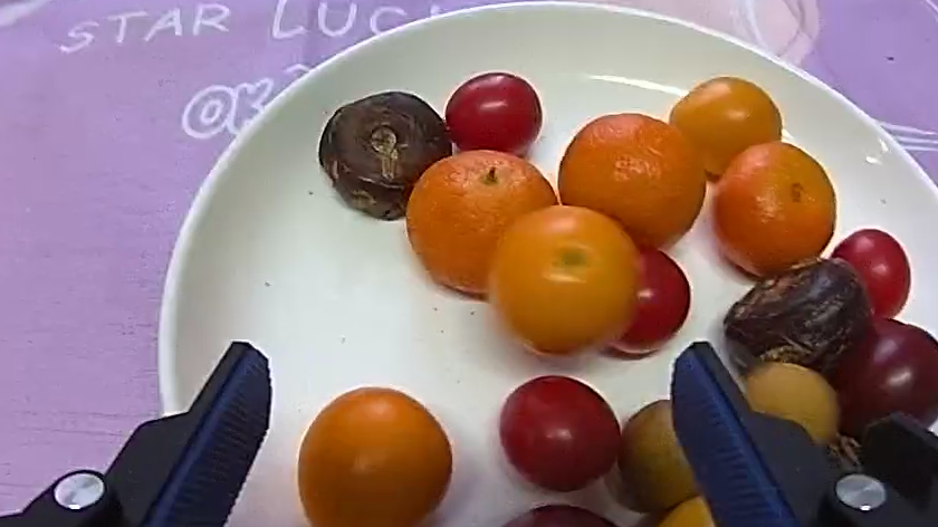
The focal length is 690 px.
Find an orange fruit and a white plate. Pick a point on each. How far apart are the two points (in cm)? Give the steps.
Orange fruit: pixel (463, 204), depth ≈ 18.9 cm
White plate: pixel (277, 265), depth ≈ 20.3 cm
Difference in the image plane ≈ 6.0 cm
Depth difference = 20.3 - 18.9 = 1.4 cm
Total distance = √(difference in the image plane² + depth difference²) = √(6.0² + 1.4²) = 6.2 cm
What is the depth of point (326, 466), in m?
0.142
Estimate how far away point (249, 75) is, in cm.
27.4
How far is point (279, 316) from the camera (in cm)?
19.5
